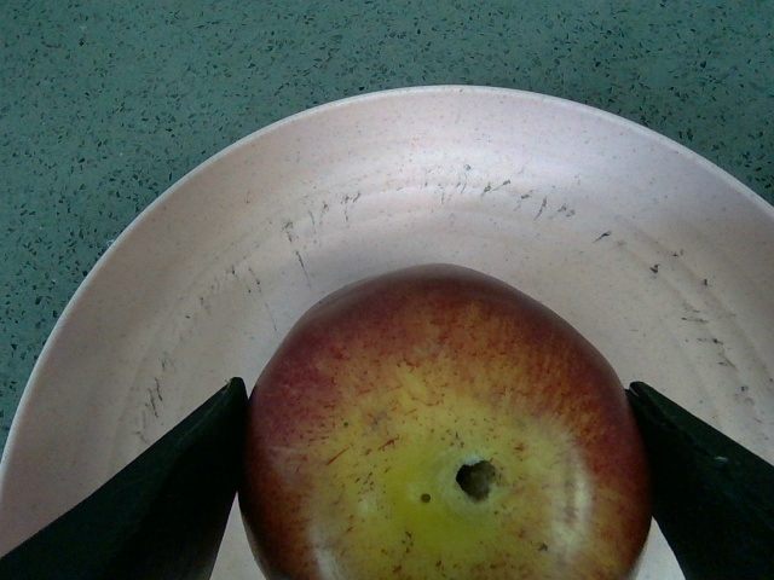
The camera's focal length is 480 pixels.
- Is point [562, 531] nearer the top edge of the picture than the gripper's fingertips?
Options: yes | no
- no
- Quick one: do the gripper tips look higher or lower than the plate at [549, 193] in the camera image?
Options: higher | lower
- lower
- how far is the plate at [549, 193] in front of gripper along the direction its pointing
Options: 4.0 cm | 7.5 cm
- 7.5 cm
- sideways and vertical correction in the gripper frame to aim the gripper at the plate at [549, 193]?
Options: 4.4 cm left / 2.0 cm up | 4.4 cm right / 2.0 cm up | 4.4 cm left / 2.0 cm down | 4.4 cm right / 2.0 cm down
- 4.4 cm right / 2.0 cm up
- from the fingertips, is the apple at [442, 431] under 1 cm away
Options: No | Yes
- No
